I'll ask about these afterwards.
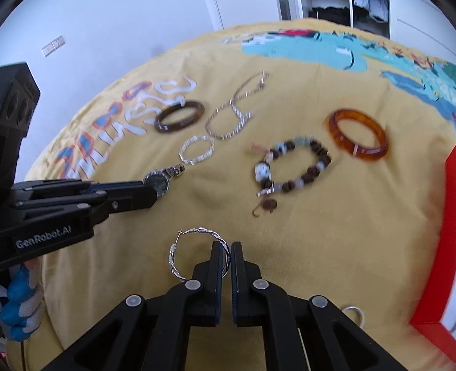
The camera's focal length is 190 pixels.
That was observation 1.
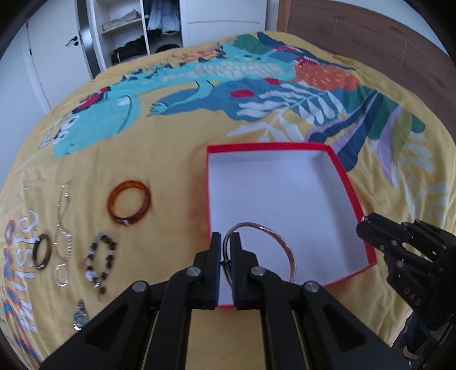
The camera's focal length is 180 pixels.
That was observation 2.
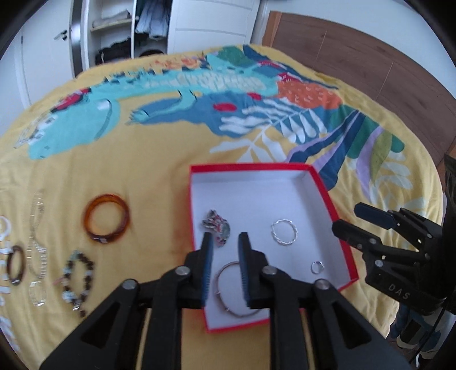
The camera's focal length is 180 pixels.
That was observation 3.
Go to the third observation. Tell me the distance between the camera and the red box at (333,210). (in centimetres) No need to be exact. around 23 cm
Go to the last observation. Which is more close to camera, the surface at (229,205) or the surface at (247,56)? the surface at (229,205)
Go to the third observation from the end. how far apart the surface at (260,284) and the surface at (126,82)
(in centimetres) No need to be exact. around 68 cm
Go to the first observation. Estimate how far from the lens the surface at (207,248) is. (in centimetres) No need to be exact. around 13 cm
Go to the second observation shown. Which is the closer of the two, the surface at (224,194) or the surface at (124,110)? the surface at (224,194)
